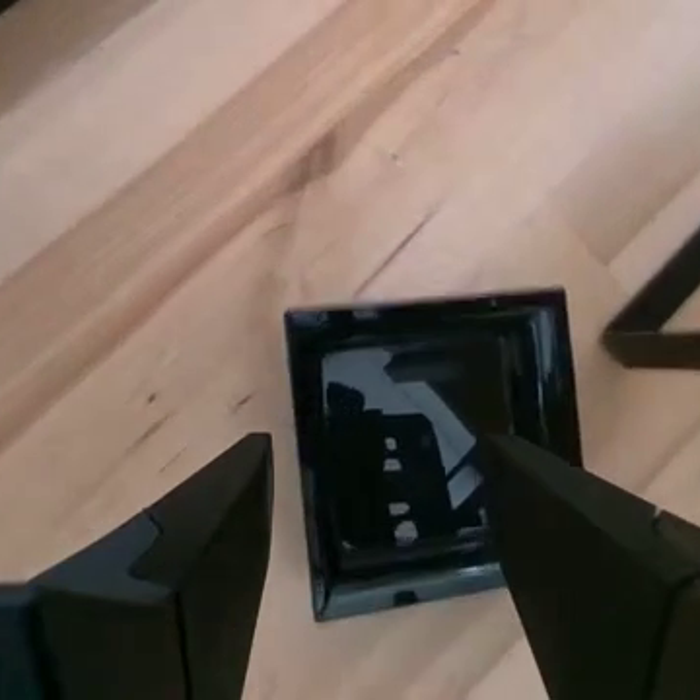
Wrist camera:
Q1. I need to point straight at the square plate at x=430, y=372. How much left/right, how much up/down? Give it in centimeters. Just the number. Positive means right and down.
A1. 1.3, -0.3

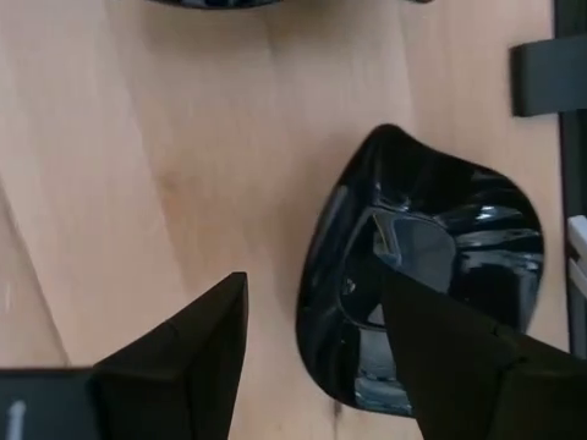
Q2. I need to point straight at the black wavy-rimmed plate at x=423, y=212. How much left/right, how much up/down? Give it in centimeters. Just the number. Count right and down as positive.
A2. 3.1, -1.9

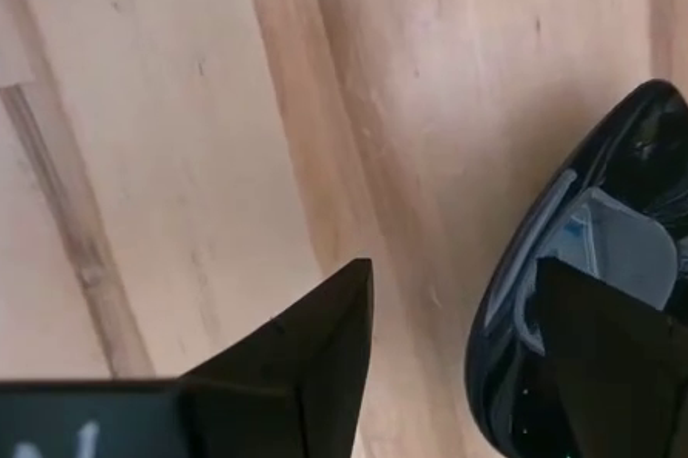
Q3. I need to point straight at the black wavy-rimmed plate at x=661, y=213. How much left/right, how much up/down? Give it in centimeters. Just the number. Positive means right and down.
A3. 4.7, -1.2

